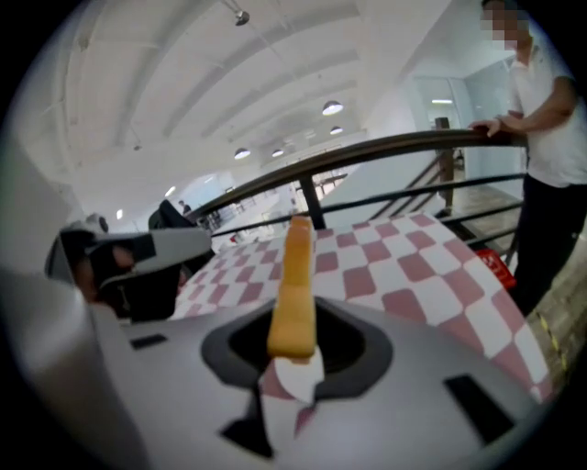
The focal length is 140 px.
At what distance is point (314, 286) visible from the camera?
11.93 inches

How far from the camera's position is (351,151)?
434 mm

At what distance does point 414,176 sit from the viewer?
133.6cm

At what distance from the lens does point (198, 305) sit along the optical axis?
0.36 metres

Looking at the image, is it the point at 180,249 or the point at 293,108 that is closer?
the point at 180,249

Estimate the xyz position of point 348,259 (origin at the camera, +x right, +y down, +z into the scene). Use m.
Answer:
(0.133, 0.071, 0.344)

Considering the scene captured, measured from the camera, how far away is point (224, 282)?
433 mm

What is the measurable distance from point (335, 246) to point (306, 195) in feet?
0.89

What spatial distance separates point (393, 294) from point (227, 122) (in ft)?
16.88

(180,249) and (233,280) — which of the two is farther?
(233,280)

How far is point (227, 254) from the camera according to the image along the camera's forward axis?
0.64 metres

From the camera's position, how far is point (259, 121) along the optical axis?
387.6 centimetres

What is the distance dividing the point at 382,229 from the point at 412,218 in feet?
0.40

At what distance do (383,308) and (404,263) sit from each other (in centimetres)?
12.3

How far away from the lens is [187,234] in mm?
107

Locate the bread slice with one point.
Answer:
(295, 285)

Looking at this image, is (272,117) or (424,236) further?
(272,117)

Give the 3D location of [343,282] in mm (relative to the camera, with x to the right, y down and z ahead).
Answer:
(102, 110, 285)
